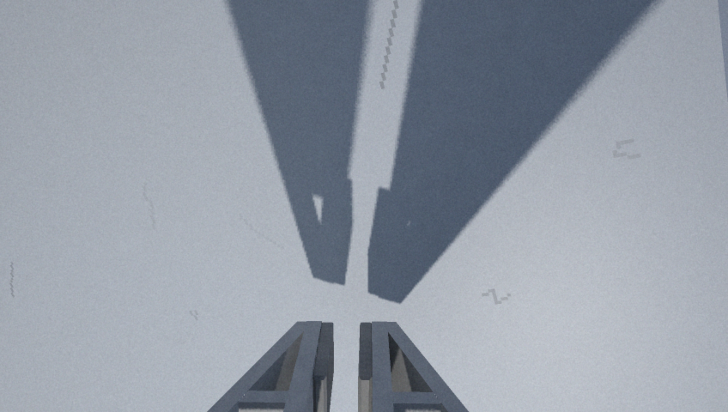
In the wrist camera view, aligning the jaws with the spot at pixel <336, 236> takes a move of 0.3 cm to the left and 1.8 cm up.
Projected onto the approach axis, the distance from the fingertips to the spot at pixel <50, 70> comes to 2.5 cm.
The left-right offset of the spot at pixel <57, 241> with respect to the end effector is 7.1 cm to the left.
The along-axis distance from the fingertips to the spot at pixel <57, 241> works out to 3.3 cm.
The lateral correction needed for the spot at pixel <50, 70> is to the left.
